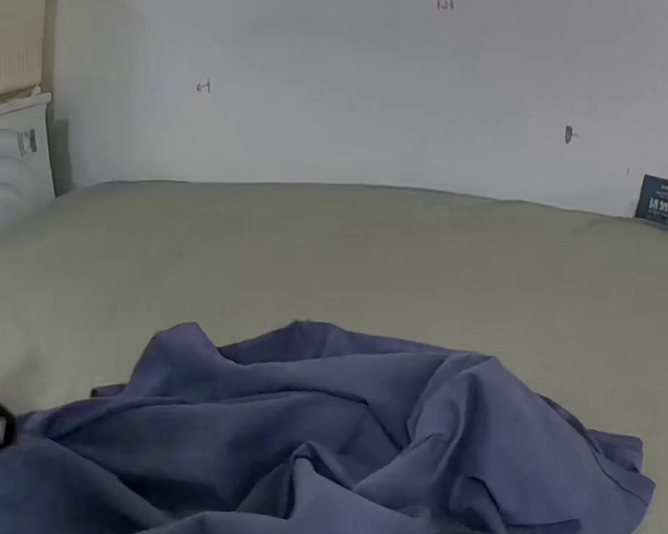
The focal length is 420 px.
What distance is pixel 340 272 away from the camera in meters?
0.520

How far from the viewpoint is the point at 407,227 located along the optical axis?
697 millimetres

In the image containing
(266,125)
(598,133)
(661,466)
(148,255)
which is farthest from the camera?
(266,125)

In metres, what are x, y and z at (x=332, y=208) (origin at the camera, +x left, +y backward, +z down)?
(0.005, -0.827, -0.114)

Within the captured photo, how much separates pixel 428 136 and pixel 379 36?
288 millimetres

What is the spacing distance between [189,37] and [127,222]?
61.0cm

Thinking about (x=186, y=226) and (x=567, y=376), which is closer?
(x=567, y=376)

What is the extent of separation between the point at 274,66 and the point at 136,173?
57.9 centimetres

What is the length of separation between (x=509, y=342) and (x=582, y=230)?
1.639ft

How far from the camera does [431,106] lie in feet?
3.212

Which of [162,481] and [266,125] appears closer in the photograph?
[162,481]

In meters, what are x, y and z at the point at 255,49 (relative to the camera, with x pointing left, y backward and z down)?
(0.243, -1.056, -0.583)

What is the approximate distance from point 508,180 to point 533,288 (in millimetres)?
609

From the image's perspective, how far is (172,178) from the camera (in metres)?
1.280

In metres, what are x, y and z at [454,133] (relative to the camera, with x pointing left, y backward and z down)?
(-0.278, -0.984, -0.338)

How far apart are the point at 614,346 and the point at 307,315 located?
0.312m

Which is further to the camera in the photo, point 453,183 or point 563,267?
point 453,183

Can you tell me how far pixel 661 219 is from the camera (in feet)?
2.835

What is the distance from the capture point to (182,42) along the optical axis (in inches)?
43.59

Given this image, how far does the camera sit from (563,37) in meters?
0.812

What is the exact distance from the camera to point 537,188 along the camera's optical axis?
964mm

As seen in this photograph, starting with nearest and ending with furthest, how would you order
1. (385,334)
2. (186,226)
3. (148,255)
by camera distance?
(385,334) < (148,255) < (186,226)

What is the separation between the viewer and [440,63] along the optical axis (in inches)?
36.76
